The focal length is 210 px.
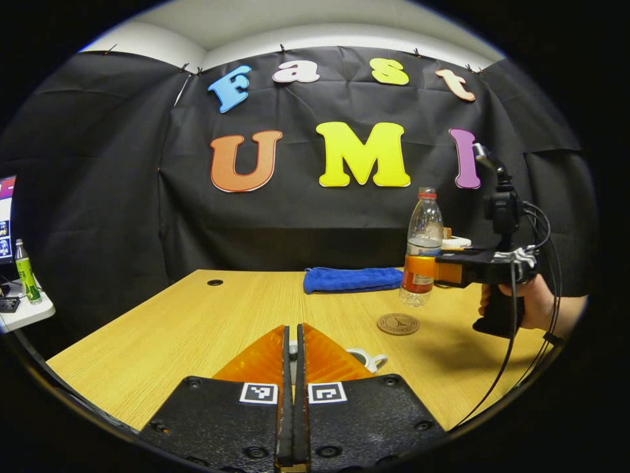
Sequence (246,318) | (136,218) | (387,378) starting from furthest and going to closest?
1. (136,218)
2. (246,318)
3. (387,378)

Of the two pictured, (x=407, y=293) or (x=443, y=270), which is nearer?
(x=443, y=270)

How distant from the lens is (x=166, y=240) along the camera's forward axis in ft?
2.358

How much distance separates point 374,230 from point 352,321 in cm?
41.1

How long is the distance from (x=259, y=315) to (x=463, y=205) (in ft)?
2.827

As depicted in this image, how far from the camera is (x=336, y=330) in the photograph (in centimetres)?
36.8

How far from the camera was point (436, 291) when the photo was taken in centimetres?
51.9

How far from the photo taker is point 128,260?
547 mm

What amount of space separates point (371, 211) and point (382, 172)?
0.566 feet

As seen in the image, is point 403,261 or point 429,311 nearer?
point 429,311

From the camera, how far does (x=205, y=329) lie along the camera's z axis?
12.93 inches

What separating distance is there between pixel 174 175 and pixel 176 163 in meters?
0.059

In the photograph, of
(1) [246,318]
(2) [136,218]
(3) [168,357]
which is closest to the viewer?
(3) [168,357]

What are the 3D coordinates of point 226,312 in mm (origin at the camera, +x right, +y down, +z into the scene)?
(-195, 194, 413)

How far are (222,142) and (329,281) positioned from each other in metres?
0.741

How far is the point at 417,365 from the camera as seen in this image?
0.235 m

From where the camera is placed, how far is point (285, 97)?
2.371 ft

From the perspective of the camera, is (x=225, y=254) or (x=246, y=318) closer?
(x=246, y=318)

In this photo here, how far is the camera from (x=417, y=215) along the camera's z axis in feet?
0.927

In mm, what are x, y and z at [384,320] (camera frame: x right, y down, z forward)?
(149, 196, 387)

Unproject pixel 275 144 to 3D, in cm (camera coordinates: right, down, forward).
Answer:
(-14.6, -40.8, 73.3)

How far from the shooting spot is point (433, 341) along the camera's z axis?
0.961ft

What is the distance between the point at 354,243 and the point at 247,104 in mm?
817
